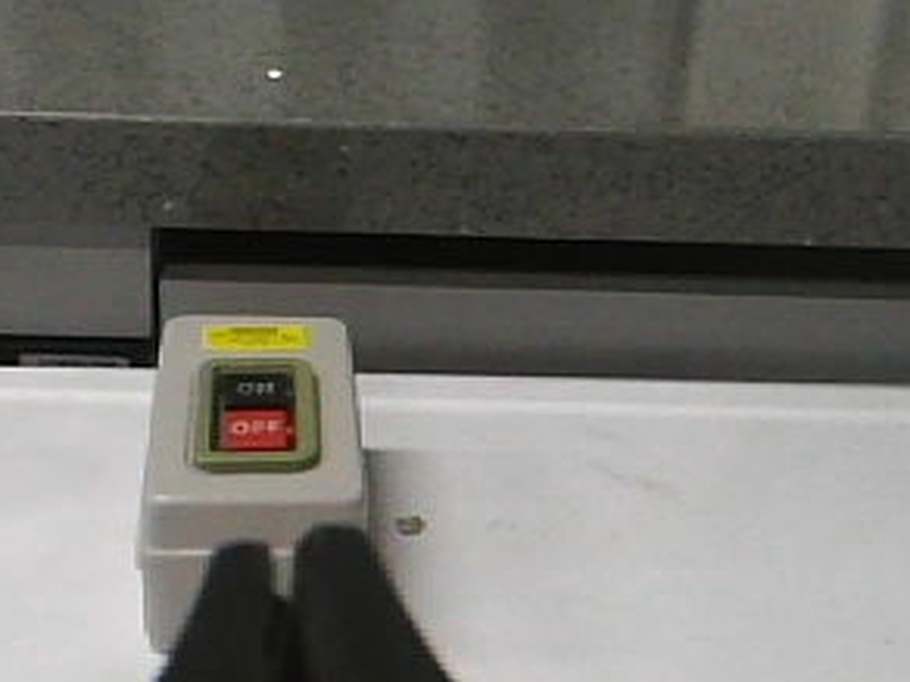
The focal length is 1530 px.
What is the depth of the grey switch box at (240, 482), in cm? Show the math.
True span: about 5.6 cm
Edge pixels: (144, 482), (366, 482)
Span in pixels = 366 - 144 = 222 px
Depth = focal length * true span / span in pixels = 1530 * 5.6 / 222 = 38.6 cm
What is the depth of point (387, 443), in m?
0.499
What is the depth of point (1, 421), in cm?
50.5
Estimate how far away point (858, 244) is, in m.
0.507
